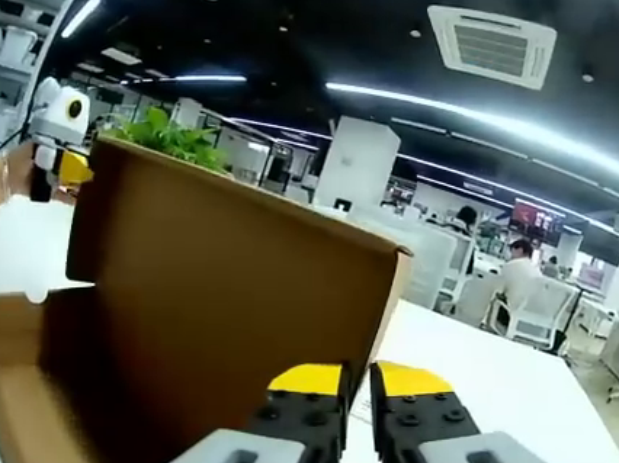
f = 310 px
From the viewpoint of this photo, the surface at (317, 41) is 2.93 meters away.
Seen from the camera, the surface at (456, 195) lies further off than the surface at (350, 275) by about 4.49 meters.
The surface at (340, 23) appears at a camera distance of 2.46 meters.
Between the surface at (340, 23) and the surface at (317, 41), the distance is 0.53 meters.
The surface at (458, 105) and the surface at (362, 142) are 2.11 meters apart.
